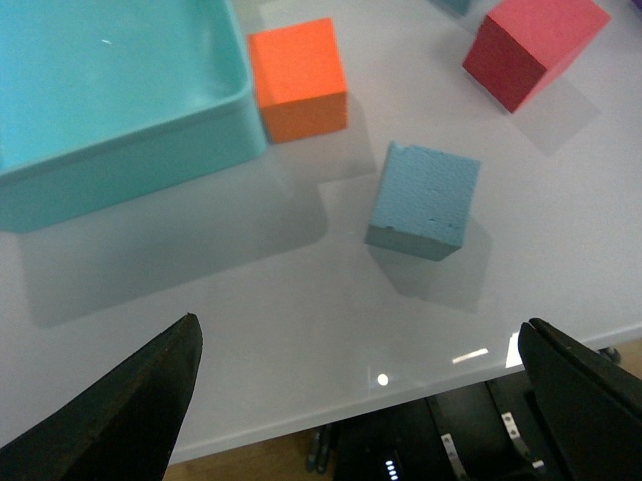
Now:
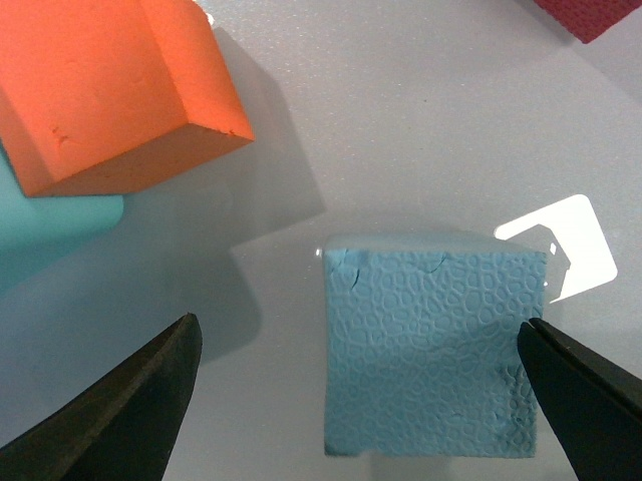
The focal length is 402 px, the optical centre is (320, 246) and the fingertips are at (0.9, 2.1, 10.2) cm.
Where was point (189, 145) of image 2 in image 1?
[330, 110]
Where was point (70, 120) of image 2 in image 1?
[291, 82]
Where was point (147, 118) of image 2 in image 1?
[327, 86]
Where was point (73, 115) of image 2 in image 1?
[293, 80]
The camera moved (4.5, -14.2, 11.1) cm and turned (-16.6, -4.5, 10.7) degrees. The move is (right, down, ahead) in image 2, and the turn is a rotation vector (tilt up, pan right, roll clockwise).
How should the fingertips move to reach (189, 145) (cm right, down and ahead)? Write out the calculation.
Same point in image 1: (330, 110)
Lens distortion: small
With the camera's turn undone = (330, 110) rotated by (16.6, 4.5, -10.7) degrees = (324, -41)
Parallax in y = -41 - 145 = -186 px
Pixels from centre = -41 - 246 = -287 px
Depth = (focal length · move down - pixels from centre · move ahead) / parallax = (402 · (-14.2) - (-287) · 11.1) / (-186) = (-5708.4 - (-3185.7)) / (-186) = -2522.7 / (-186) = 13.6 cm
Right of the camera = (x - centre x) · depth / focal length = (189 - 320) · 13.6 / 402 = -4.4 cm
Down from the camera = (y - centre y) · depth / focal length = (145 - 246) · 13.6 / 402 = -3.4 cm
From the fingertips = (right, down, depth) - fingertips = (-4.4, -3.4, 13.6) - (0.9, 2.1, 10.2) = (-5.3, -5.5, 3.4) cm
Between the fingers? no
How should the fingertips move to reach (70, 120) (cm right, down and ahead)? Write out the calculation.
Same point in image 1: (291, 82)
Lens distortion: small
With the camera's turn undone = (291, 82) rotated by (16.6, 4.5, -10.7) degrees = (273, -67)
Parallax in x = 273 - 70 = 203 px
Pixels from centre = 273 - 320 = -47 px
Depth = (focal length · move right - pixels from centre · move ahead) / parallax = (402 · 4.5 - (-47) · 11.1) / 203 = (1809 - (-521.7)) / 203 = 2330.7 / 203 = 11.5 cm
Right of the camera = (x - centre x) · depth / focal length = (70 - 320) · 11.5 / 402 = -7.2 cm
Down from the camera = (y - centre y) · depth / focal length = (120 - 246) · 11.5 / 402 = -3.6 cm
From the fingertips = (right, down, depth) - fingertips = (-7.2, -3.6, 11.5) - (0.9, 2.1, 10.2) = (-8.1, -5.7, 1.3) cm
Between the fingers? no
